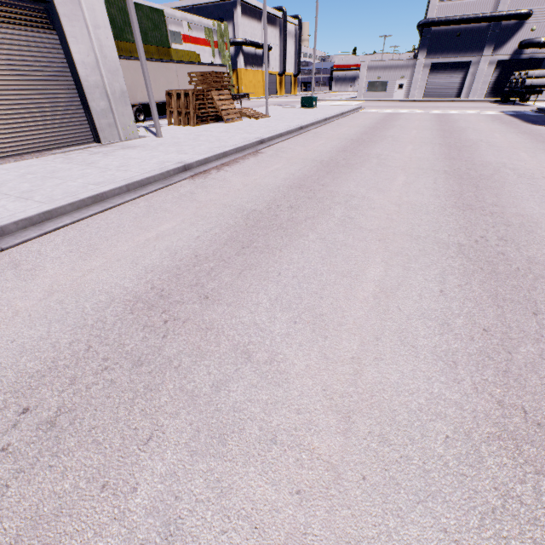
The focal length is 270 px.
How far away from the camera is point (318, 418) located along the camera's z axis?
2.12m

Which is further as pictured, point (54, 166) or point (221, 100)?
point (221, 100)

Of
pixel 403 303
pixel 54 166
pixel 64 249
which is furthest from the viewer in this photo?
pixel 54 166

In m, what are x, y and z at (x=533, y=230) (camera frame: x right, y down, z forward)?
(4.56, -0.74, 4.77)

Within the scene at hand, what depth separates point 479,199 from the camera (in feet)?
19.9

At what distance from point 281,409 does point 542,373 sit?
2.34 m

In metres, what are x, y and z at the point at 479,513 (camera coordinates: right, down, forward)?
(1.24, 1.45, 1.64)

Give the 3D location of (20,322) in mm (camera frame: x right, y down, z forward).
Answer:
(-2819, 558, 3053)

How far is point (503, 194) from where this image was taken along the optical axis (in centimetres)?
631

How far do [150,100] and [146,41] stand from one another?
62.4ft

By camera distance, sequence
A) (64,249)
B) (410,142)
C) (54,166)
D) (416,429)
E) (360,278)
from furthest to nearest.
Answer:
(410,142) > (54,166) > (64,249) > (360,278) > (416,429)

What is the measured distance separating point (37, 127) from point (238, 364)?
42.3 ft

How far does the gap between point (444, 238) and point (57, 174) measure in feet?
30.8

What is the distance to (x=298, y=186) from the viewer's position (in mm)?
7074

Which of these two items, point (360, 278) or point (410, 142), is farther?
point (410, 142)

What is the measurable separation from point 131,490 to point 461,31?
55293 mm

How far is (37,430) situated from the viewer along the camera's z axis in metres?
2.08

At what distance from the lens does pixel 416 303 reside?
10.6 feet

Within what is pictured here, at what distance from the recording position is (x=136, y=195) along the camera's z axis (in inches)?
253

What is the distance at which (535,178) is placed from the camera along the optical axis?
734 cm

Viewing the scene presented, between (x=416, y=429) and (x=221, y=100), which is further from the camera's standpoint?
(x=221, y=100)

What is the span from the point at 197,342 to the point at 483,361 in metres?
2.74

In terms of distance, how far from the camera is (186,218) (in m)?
5.42
